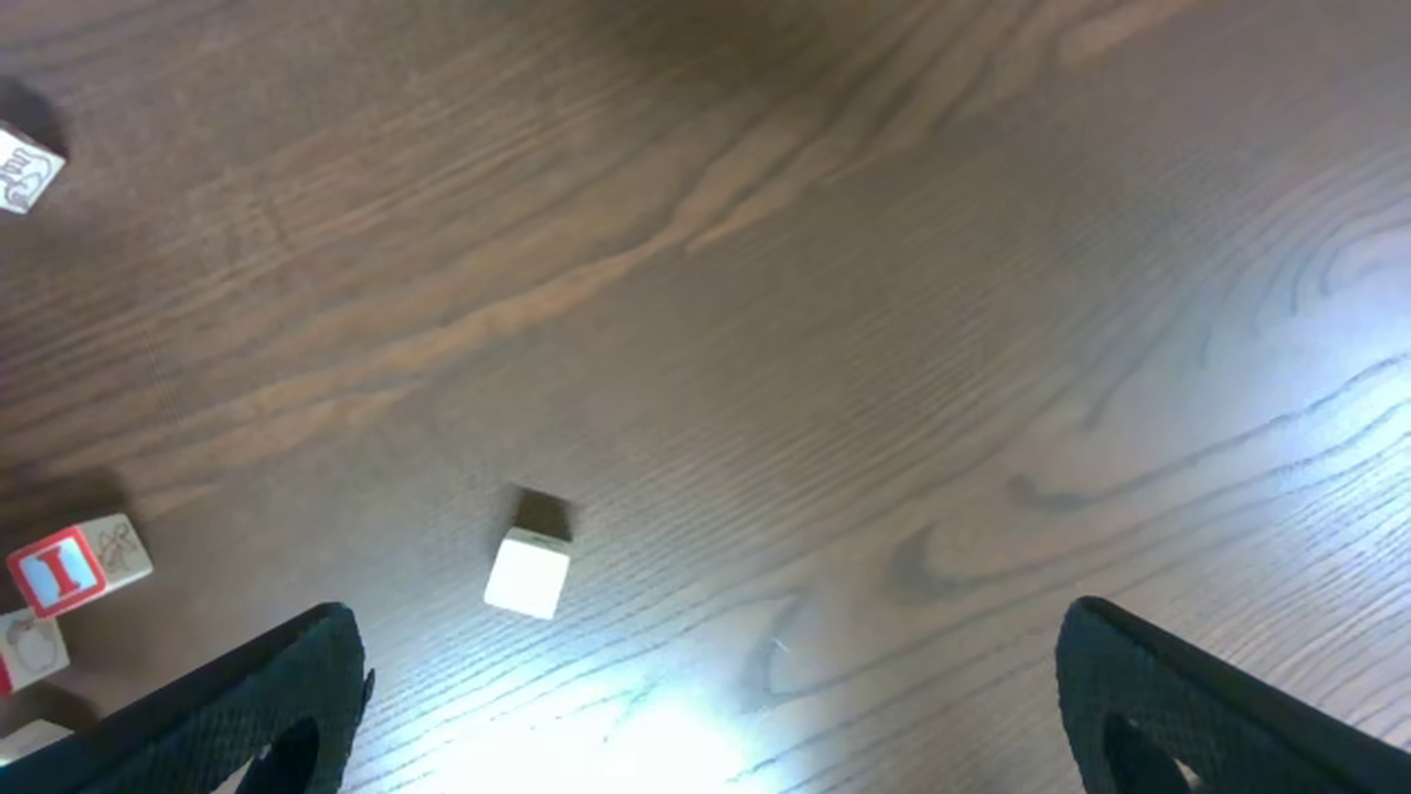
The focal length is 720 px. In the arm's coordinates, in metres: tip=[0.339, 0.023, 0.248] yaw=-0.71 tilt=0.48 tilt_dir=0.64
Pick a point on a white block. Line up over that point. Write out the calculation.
White block: at (532, 561)
Where the gripper would land: (640, 487)
Gap right in the picture ~ -0.048 m
Gap up in the picture ~ -0.030 m
Picture right, in the arm's axes = (cos(yaw), sin(yaw)) = (cos(-0.71), sin(-0.71)) = (0.758, -0.652)
Picture up, in the arm's axes = (-sin(yaw), cos(yaw)) = (0.652, 0.758)
Move = gap right * picture right + gap up * picture up = -0.048 * (0.758, -0.652) + (-0.030) * (0.652, 0.758) = (-0.056, 0.009) m
Target = tip + move = (0.339, 0.023) + (-0.056, 0.009) = (0.283, 0.032) m
Distance to move = sqrt((-0.056)**2 + 0.009**2) = 0.057 m
Lined up before moving (within 0.02 m)? 0.057 >= 0.02, so no
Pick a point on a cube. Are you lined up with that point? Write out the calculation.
Cube: at (84, 561)
Where the gripper would land: (640, 487)
Gap right in the picture ~ -0.231 m
Gap up in the picture ~ -0.027 m
Picture right, in the arm's axes = (cos(yaw), sin(yaw)) = (cos(-0.71), sin(-0.71)) = (0.758, -0.652)
Picture up, in the arm's axes = (-sin(yaw), cos(yaw)) = (0.652, 0.758)
Move = gap right * picture right + gap up * picture up = -0.231 * (0.758, -0.652) + (-0.027) * (0.652, 0.758) = (-0.193, 0.130) m
Target = tip + move = (0.339, 0.023) + (-0.193, 0.130) = (0.146, 0.153) m
Distance to move = sqrt((-0.193)**2 + 0.130**2) = 0.233 m
Lined up (within 0.02 m)? 0.233 >= 0.02, so no
